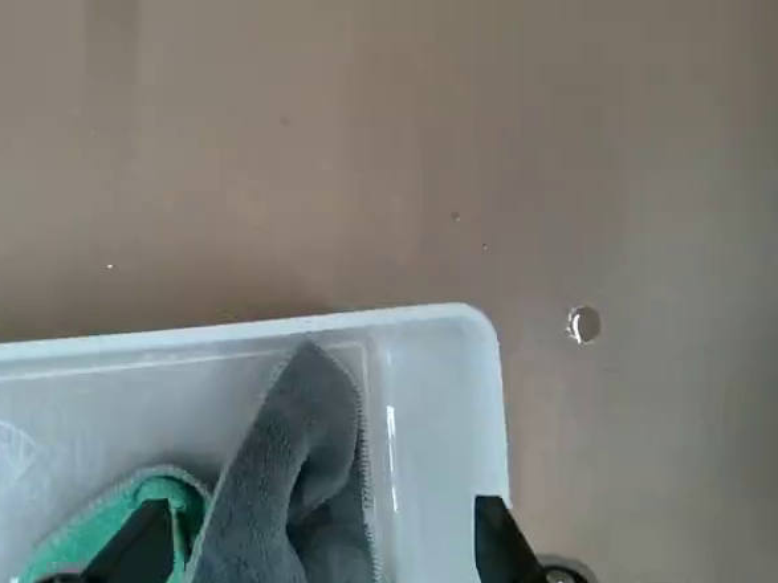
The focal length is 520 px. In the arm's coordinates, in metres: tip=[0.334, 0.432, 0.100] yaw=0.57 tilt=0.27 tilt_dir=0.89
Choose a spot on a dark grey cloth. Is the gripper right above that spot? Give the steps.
Dark grey cloth: at (294, 490)
Spot straight below the gripper: (302, 453)
Offset right in the picture ~ -0.002 m
Offset up in the picture ~ -0.018 m
Picture right, in the arm's axes = (cos(yaw), sin(yaw)) = (cos(0.57), sin(0.57)) = (0.842, 0.540)
Picture up, in the arm's axes = (-sin(yaw), cos(yaw)) = (-0.540, 0.842)
Move = offset right * picture right + offset up * picture up = -0.002 * (0.842, 0.540) + (-0.018) * (-0.540, 0.842) = (0.008, -0.016) m
Target = tip + move = (0.334, 0.432) + (0.008, -0.016) = (0.342, 0.416) m
Length of the move = sqrt(0.008**2 + (-0.016)**2) = 0.018 m
Lined up (within 0.02 m)? 0.018 < 0.02, so yes
